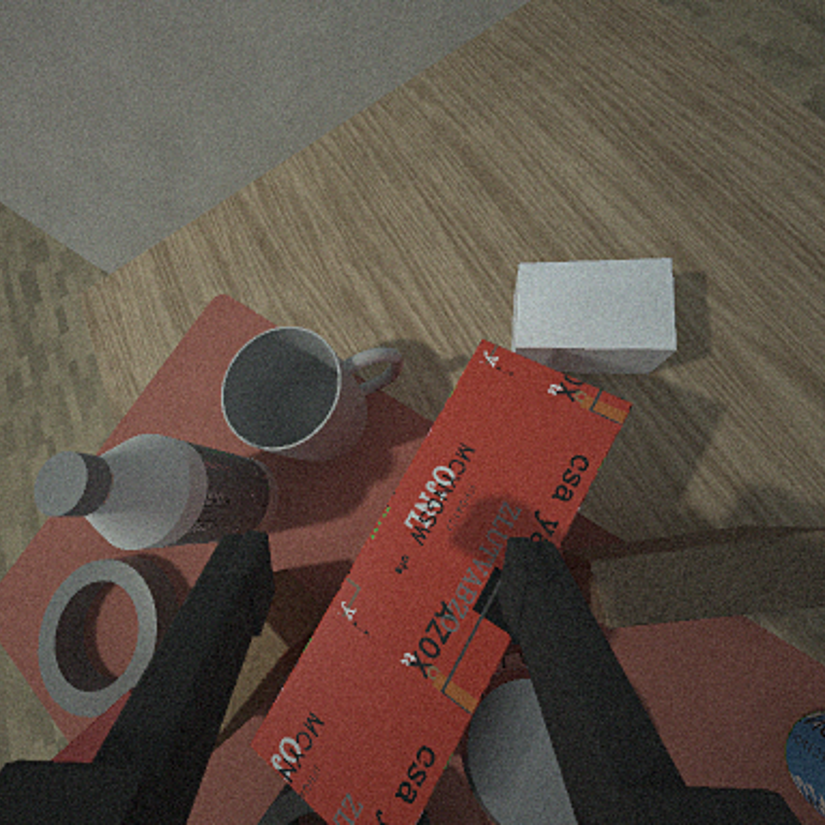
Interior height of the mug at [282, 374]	0.07 metres
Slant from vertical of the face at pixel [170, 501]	33°
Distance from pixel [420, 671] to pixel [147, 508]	0.16 metres
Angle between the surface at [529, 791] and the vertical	90°
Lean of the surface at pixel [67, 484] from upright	90°
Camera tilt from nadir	17°
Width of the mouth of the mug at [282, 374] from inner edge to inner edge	0.08 metres
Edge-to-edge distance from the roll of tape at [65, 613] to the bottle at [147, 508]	0.05 metres
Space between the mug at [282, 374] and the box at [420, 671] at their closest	0.05 metres
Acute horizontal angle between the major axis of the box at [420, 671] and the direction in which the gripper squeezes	60°
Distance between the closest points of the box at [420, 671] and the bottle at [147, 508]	0.09 metres
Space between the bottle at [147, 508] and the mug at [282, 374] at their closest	0.02 metres
